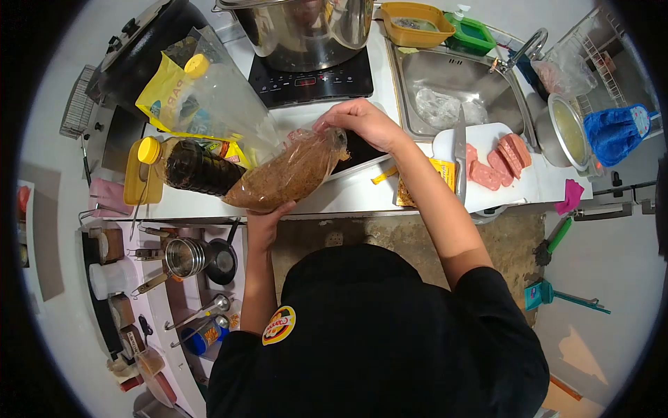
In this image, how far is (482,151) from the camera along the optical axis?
409mm

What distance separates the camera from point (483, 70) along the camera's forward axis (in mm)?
471

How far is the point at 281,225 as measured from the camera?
1.266 meters

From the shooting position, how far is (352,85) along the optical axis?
1.563ft

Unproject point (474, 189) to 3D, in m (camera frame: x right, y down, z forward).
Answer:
(0.314, -0.043, 0.405)

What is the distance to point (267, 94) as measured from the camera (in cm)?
61.5

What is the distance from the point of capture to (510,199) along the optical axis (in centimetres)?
39.7

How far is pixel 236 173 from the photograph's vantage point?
1.245 feet

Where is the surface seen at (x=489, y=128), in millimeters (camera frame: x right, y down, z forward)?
(393, -202, 411)

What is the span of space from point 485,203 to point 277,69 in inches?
22.29

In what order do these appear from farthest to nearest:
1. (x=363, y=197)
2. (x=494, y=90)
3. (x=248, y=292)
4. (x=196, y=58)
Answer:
(x=494, y=90), (x=363, y=197), (x=248, y=292), (x=196, y=58)

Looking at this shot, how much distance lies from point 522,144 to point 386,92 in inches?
14.48

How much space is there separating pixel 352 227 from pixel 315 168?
99.8 cm

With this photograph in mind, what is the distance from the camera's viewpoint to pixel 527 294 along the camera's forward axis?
108.0 cm

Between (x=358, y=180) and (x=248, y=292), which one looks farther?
(x=358, y=180)

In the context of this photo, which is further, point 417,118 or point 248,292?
point 417,118

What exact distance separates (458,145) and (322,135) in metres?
0.308

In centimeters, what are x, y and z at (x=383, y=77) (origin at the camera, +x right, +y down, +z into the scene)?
(11.9, -32.5, 44.8)

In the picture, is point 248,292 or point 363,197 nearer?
point 248,292

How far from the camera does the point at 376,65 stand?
45.1cm

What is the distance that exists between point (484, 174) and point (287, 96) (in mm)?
579

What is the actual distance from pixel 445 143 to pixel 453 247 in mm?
252

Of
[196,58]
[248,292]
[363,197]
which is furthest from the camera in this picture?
[363,197]
